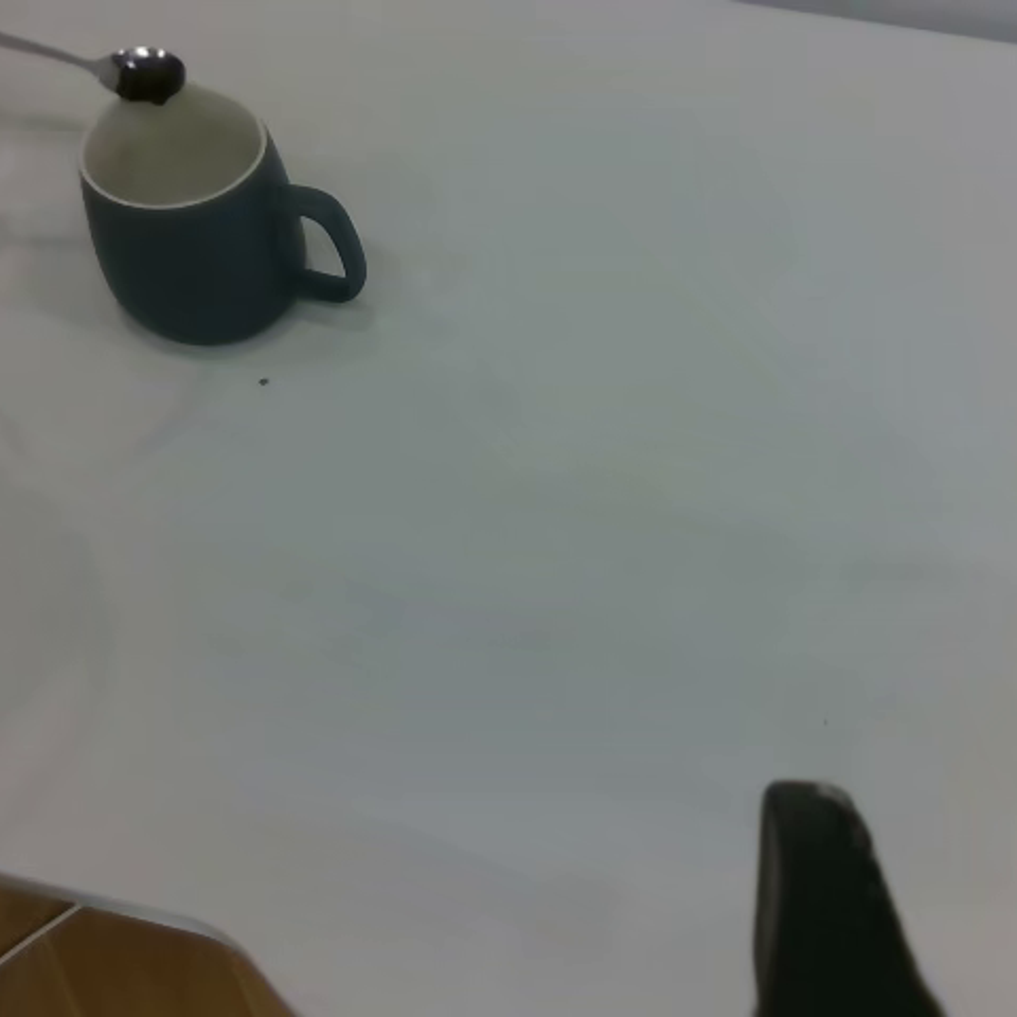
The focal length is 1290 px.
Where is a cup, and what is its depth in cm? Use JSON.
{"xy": [193, 206], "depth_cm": 52.8}
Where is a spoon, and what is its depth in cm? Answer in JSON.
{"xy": [143, 73], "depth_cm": 54.9}
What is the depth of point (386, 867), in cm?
46.7
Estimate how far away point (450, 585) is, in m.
0.528
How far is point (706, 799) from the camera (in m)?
0.476
